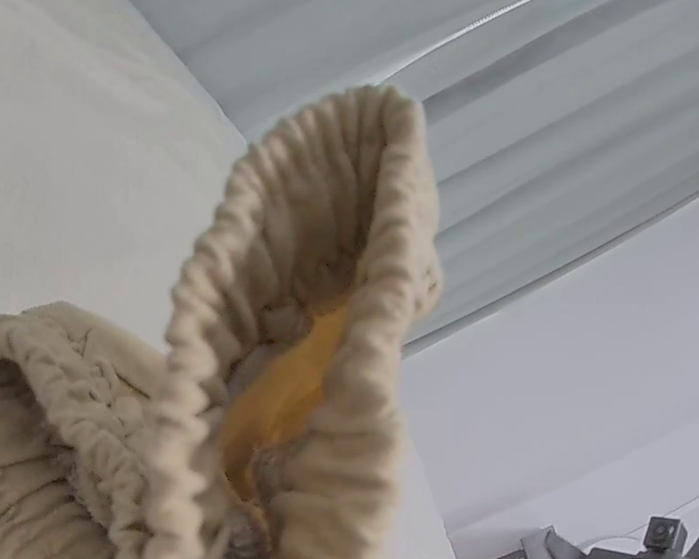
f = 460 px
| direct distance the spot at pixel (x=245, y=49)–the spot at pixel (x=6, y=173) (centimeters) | 105.0 |
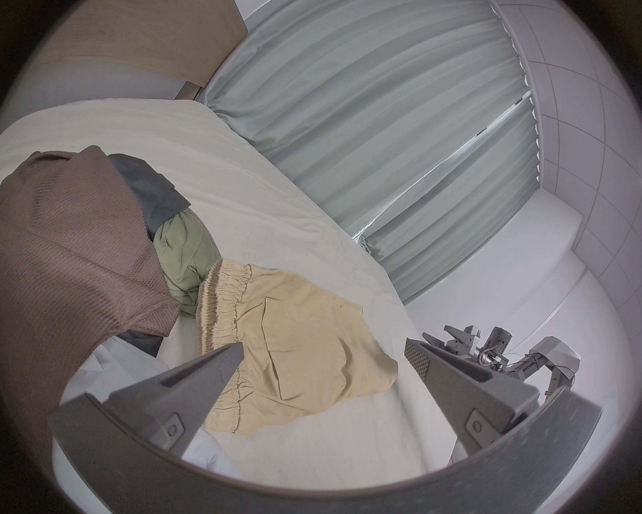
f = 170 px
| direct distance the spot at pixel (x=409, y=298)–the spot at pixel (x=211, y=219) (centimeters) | 227.4 |
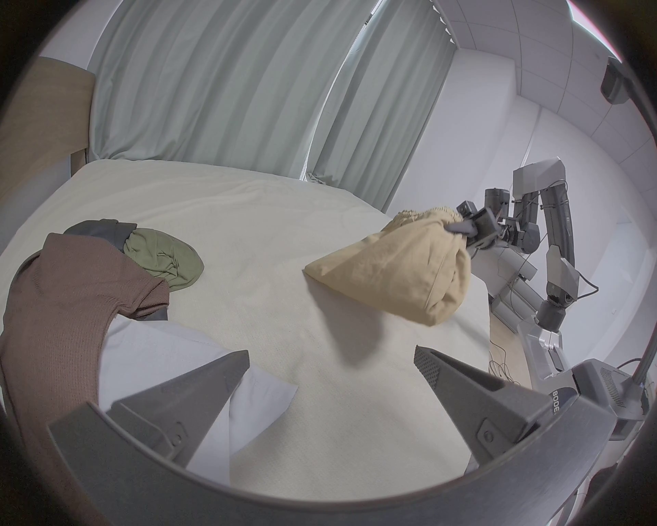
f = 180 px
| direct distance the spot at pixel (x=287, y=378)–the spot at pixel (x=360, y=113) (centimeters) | 171.8 |
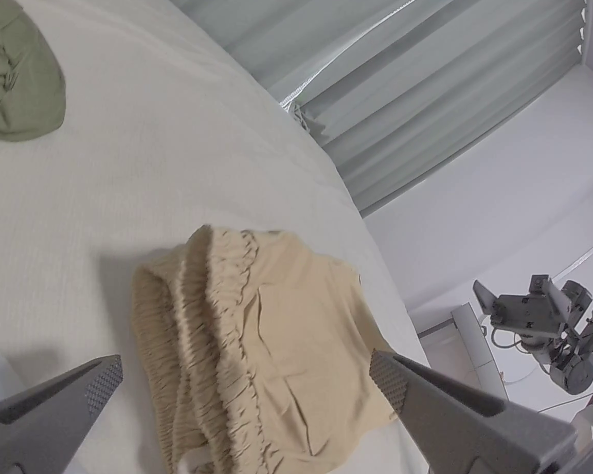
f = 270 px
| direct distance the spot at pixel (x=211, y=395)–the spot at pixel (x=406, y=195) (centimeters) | 234.1 |
